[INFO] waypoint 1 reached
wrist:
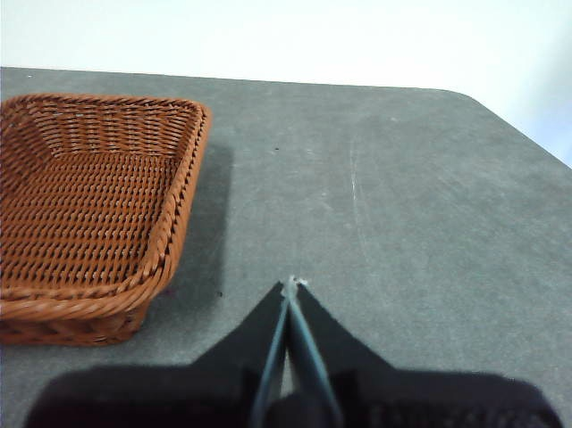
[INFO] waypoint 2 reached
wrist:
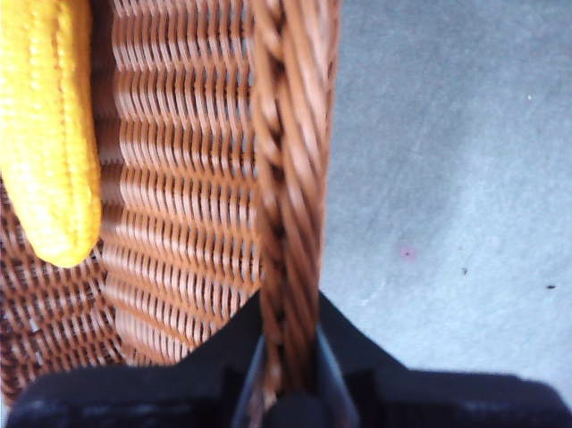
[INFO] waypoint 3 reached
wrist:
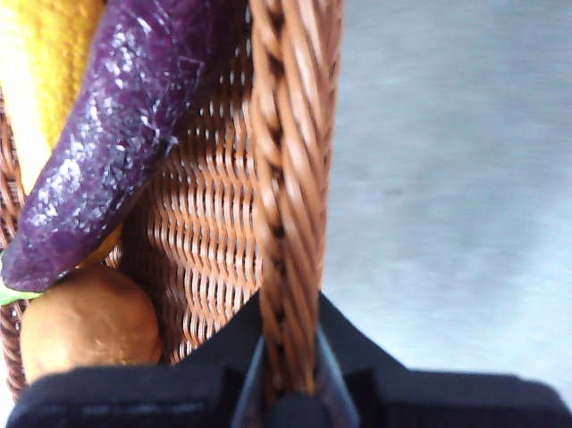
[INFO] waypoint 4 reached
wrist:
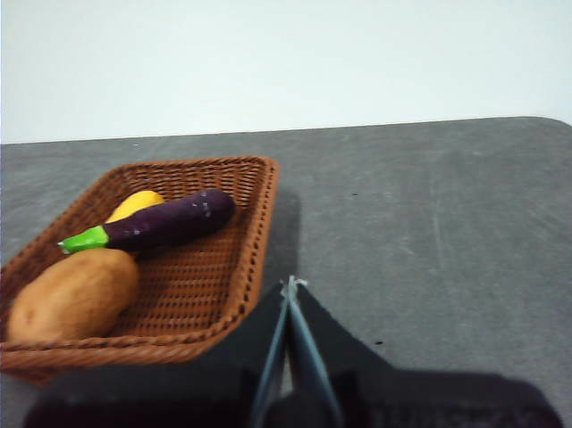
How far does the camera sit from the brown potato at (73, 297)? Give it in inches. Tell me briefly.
Estimated at 10.6 inches.
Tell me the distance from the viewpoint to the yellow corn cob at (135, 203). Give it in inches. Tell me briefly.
Estimated at 15.5 inches.
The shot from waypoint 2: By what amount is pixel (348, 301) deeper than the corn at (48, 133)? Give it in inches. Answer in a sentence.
Pixel (348, 301) is 3.7 inches farther back.
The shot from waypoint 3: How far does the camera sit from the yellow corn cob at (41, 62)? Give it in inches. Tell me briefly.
Looks like 6.2 inches.
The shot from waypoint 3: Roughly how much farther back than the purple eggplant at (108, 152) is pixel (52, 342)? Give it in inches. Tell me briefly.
Around 1.4 inches, I think.
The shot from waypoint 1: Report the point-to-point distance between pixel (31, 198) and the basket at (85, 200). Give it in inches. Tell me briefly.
About 1.7 inches.
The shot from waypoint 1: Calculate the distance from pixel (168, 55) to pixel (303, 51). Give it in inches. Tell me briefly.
~9.1 inches
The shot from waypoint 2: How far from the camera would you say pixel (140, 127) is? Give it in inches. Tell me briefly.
7.7 inches from the camera.
